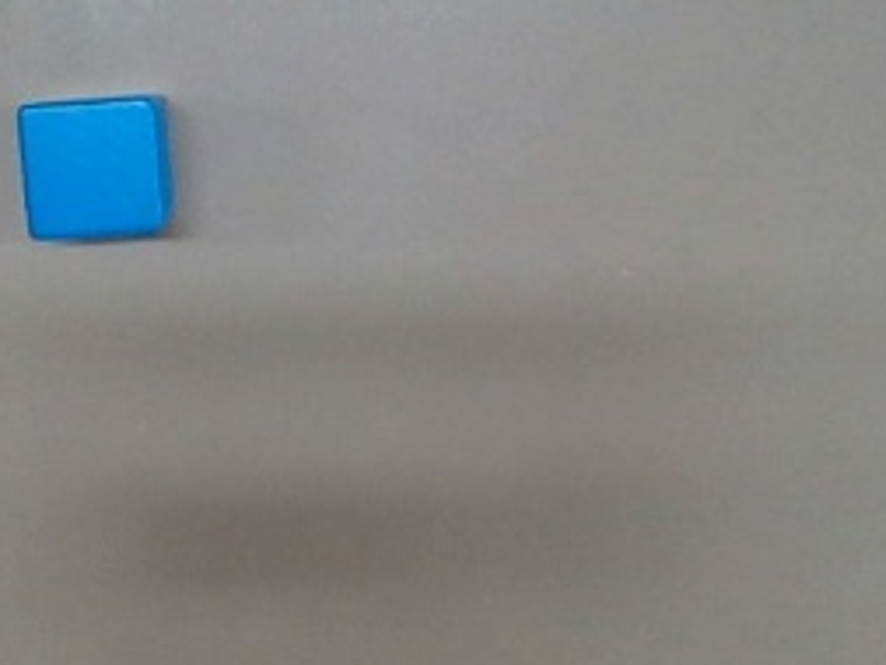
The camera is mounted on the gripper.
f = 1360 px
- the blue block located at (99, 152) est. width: 2.1 inches
